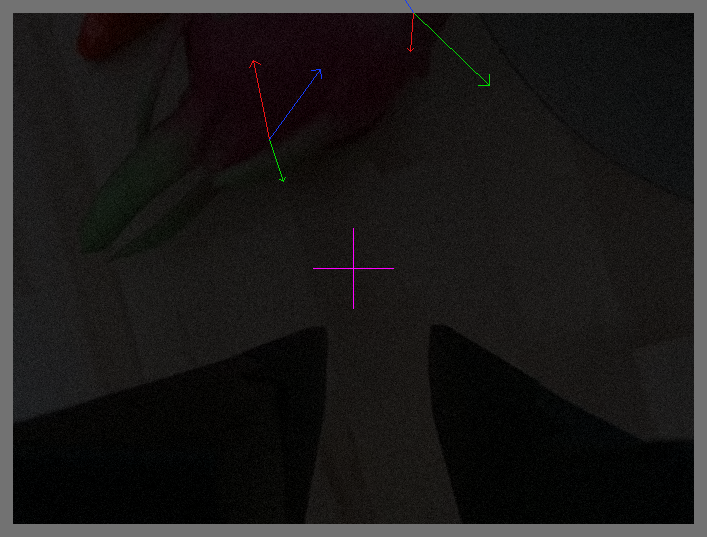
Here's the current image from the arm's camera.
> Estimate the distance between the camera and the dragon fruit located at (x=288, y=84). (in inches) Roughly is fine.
6
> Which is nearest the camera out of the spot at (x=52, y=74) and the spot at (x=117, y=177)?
spot at (x=117, y=177)
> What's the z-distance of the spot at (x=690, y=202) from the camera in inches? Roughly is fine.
9
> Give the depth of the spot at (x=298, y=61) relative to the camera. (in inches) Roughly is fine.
6
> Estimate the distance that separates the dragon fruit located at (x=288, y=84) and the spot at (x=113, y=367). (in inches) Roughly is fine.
7
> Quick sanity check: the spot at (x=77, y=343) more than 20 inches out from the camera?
No.
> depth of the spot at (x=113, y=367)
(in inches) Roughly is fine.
9
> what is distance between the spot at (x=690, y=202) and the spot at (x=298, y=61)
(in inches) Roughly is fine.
8
